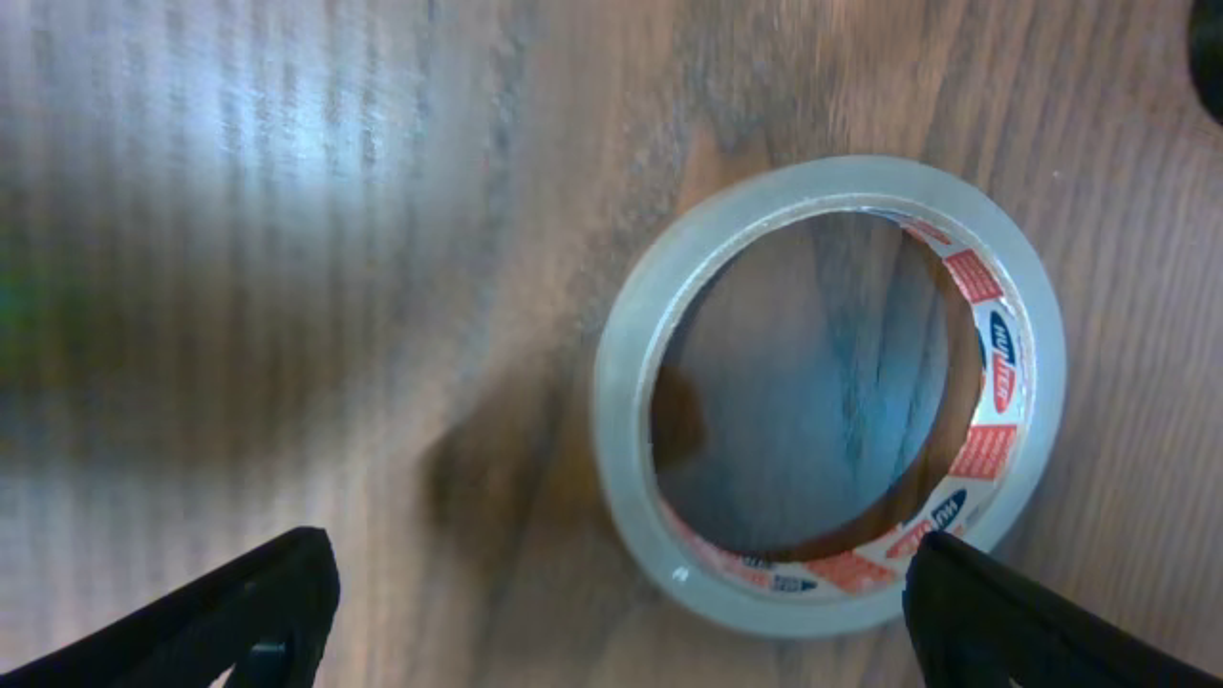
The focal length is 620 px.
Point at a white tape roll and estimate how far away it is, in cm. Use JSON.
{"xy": [830, 595], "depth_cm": 12.4}
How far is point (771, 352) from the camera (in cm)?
12.5
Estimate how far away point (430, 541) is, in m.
0.122
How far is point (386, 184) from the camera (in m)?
0.108
